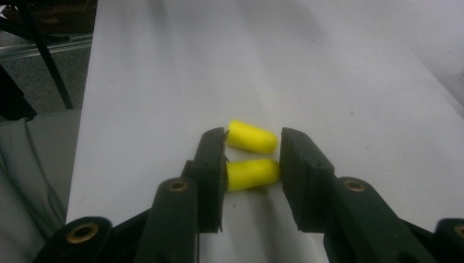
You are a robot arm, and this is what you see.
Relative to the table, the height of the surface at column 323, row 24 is 0 cm.
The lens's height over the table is 11 cm.
